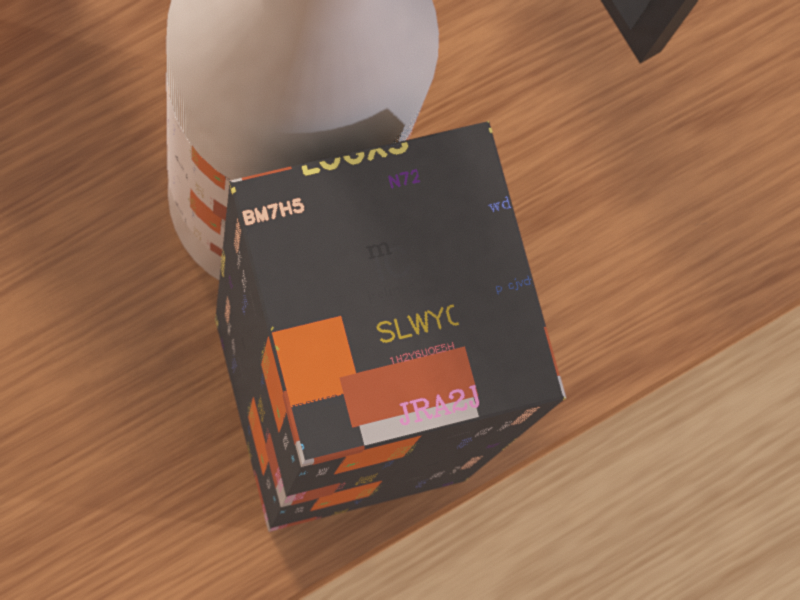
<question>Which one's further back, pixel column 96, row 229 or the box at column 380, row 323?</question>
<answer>Pixel column 96, row 229</answer>
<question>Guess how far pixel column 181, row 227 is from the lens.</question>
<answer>76.6 cm</answer>
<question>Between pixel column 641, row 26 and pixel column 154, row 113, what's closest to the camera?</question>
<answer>Pixel column 641, row 26</answer>
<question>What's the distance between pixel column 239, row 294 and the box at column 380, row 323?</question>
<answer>7.7 cm</answer>
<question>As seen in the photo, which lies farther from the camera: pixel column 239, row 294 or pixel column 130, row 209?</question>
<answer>Pixel column 130, row 209</answer>
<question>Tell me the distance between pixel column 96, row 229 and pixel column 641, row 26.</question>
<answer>22.2 cm</answer>
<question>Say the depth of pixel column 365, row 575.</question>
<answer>162.6 cm</answer>
